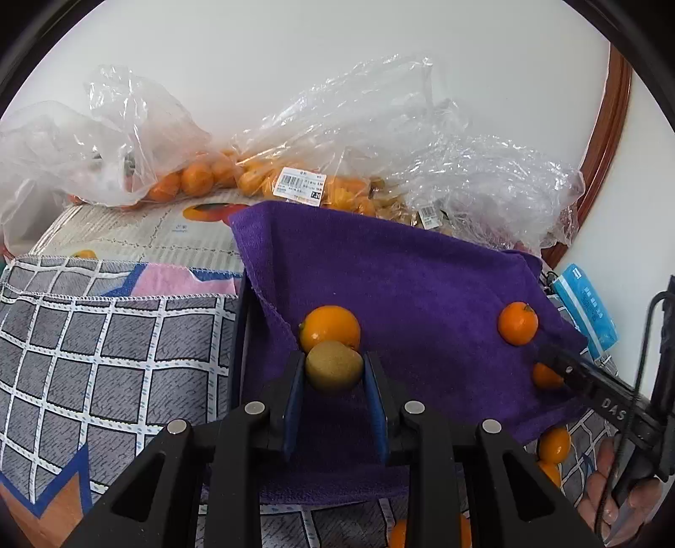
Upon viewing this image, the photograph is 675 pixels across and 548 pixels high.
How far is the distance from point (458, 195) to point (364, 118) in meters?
0.144

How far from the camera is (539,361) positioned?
174 mm

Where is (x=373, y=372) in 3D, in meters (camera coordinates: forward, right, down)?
(0.098, 0.016, 0.031)

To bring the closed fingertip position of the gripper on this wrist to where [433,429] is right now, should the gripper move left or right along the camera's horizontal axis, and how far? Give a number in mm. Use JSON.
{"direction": "right", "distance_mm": 30}

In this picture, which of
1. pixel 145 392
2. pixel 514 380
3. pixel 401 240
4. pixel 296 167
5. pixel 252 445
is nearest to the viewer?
pixel 252 445

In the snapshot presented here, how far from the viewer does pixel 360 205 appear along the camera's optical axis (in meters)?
0.279

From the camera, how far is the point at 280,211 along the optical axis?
0.659 ft

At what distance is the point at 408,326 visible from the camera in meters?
0.190

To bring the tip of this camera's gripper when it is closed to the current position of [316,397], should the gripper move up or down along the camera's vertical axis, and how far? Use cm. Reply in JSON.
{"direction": "down", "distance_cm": 2.2}

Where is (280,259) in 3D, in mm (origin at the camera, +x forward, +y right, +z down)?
(190, -39, -25)

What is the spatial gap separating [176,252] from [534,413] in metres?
0.333

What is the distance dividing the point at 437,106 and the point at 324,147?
200 millimetres

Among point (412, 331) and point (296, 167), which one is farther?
point (296, 167)

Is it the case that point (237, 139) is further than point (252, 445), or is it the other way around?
point (237, 139)

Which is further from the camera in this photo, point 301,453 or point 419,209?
point 419,209

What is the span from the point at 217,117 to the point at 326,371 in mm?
352

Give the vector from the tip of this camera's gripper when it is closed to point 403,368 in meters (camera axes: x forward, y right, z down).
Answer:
(0.031, 0.047, 0.015)

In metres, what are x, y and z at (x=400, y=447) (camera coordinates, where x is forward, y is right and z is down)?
(0.065, 0.020, 0.046)

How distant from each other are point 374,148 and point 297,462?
0.316 m

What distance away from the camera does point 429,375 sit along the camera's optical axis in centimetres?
16.2

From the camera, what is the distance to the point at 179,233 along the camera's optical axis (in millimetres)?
200

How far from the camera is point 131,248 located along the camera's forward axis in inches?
6.78

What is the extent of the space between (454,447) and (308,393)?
0.283 feet

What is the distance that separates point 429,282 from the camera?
9.35 inches

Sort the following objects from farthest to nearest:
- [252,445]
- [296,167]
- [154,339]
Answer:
[296,167] > [154,339] > [252,445]

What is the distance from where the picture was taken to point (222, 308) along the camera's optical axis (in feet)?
0.516

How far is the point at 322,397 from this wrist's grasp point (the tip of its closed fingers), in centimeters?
2.3
